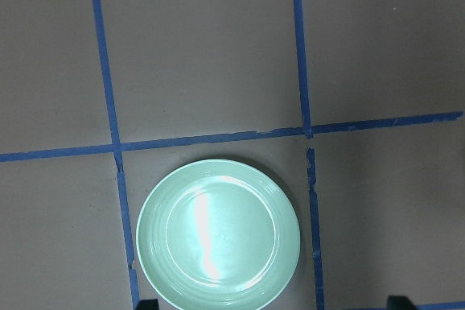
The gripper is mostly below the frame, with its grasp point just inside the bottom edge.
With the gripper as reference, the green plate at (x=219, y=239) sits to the left.
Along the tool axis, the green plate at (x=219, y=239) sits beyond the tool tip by 31.8 cm.
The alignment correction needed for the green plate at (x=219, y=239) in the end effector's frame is 4.1 cm left and 6.3 cm down.
